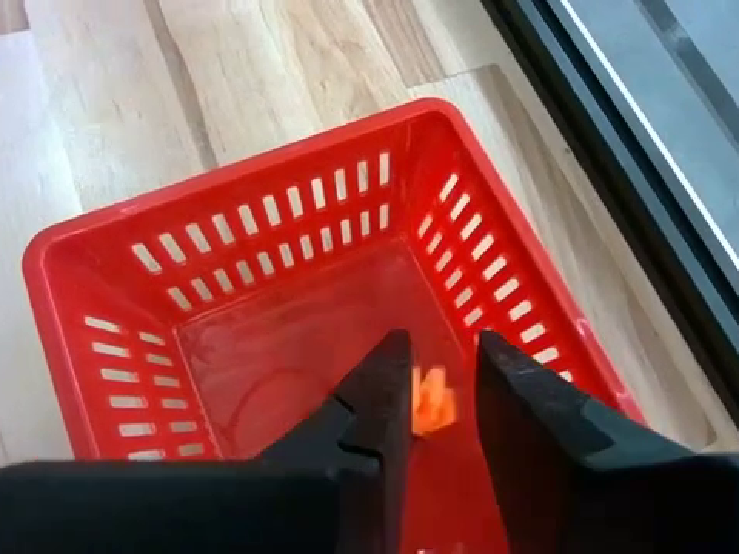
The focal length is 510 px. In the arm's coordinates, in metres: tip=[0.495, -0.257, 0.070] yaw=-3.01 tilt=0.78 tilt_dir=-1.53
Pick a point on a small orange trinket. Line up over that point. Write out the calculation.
Small orange trinket: at (433, 399)
Spot straight below the gripper: (421, 405)
Error right in the picture ≈ 0.003 m
Error up in the picture ≈ 0.002 m
Picture right, in the arm's axes = (cos(yaw), sin(yaw)) = (cos(-3.01), sin(-3.01)) = (-0.991, -0.131)
Picture up, in the arm's axes = (-sin(yaw), cos(yaw)) = (0.131, -0.991)
Move = error right × picture right + error up × picture up = 0.003 × (-0.991, -0.131) + 0.002 × (0.131, -0.991) = (-0.003, -0.002) m
Goal = tip + move = (0.495, -0.257) + (-0.003, -0.002) = (0.492, -0.259) m
Distance to move = √((-0.003)² + (-0.002)²) = 0.004 m
Lined up already (within 0.02 m)? 0.004 < 0.02, so yes
